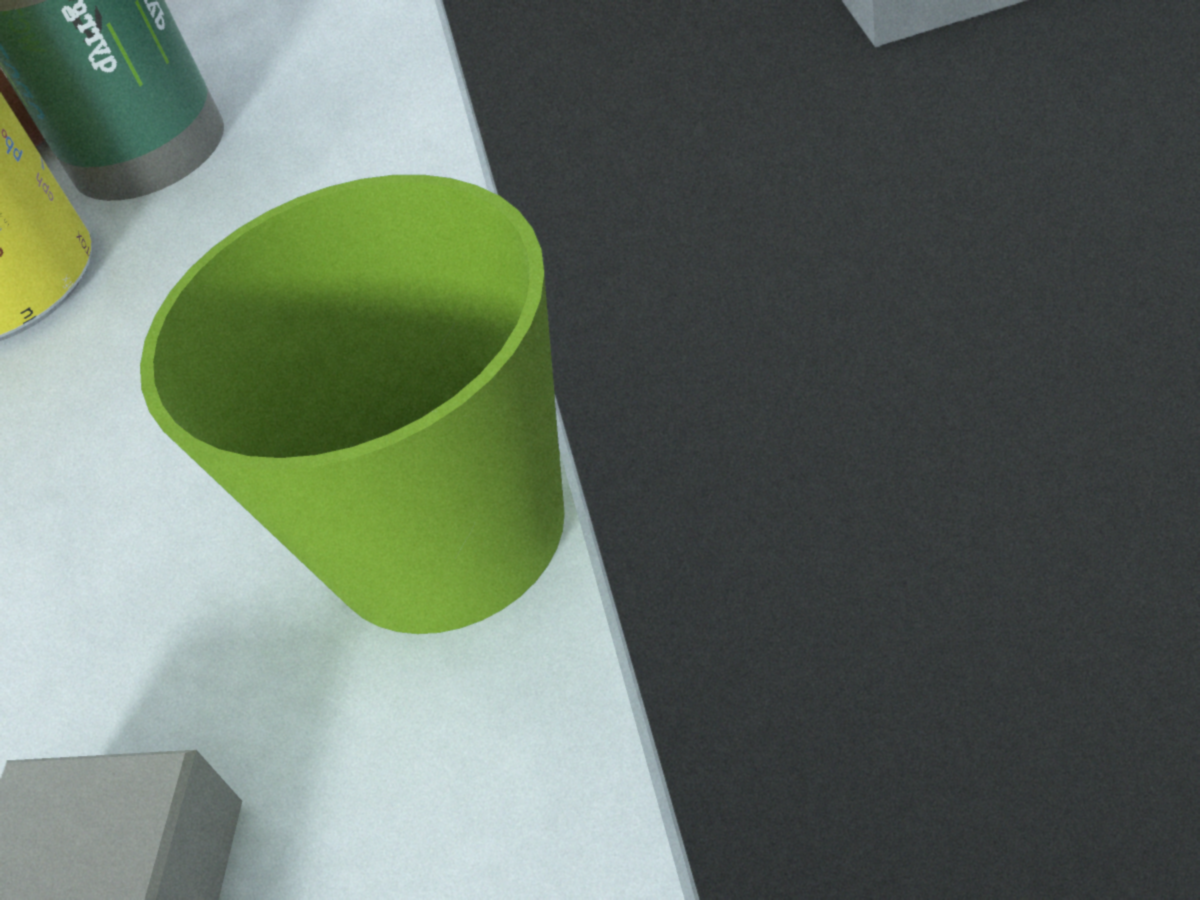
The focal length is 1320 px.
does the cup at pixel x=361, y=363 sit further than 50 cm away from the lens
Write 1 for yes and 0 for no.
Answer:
0
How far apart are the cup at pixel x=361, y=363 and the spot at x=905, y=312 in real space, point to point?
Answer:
103.9 cm
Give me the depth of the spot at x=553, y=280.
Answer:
144.0 cm
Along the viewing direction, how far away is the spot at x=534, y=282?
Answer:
27.3 cm
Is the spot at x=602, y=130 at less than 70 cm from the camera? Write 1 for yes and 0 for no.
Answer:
0
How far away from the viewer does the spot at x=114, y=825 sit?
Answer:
26.9 cm
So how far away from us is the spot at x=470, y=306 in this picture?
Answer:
32.2 cm
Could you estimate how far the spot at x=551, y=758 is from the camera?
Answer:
29.0 cm
